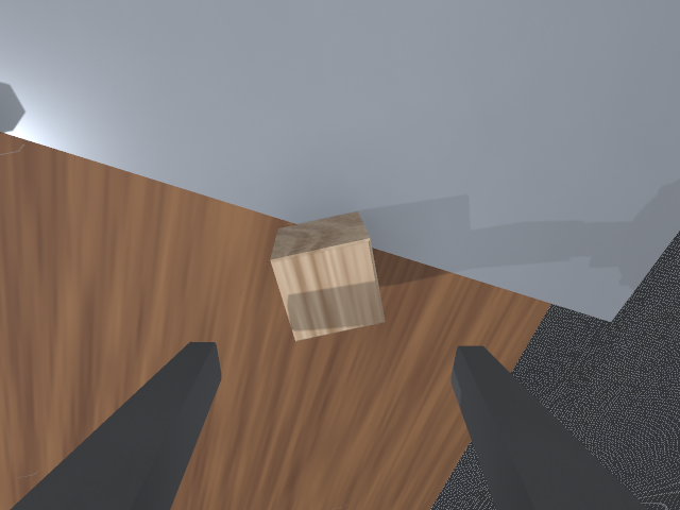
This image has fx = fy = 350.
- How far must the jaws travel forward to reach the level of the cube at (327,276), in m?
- The cube at (327,276) is 0.024 meters ahead.
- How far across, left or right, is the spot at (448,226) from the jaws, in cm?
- 5.1 centimeters right, more or less.
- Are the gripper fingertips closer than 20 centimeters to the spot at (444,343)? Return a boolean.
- True
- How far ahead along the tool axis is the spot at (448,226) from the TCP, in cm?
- Approx. 6.4 centimeters.
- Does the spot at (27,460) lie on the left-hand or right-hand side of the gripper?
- I'd say left.
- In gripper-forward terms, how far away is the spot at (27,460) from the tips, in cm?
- Roughly 4.1 centimeters.
